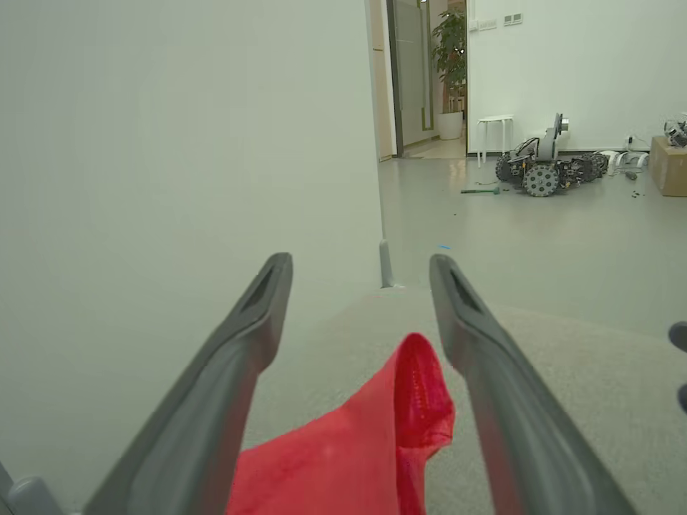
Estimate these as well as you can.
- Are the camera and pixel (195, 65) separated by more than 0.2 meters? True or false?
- True.
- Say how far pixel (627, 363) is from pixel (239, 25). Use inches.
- 29.3 inches.
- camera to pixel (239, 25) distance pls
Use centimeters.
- 59.4 centimeters.
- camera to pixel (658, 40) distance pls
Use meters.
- 2.513 meters.
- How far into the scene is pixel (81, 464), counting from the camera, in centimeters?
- 51.3 centimeters.
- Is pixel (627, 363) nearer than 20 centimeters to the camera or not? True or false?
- False.
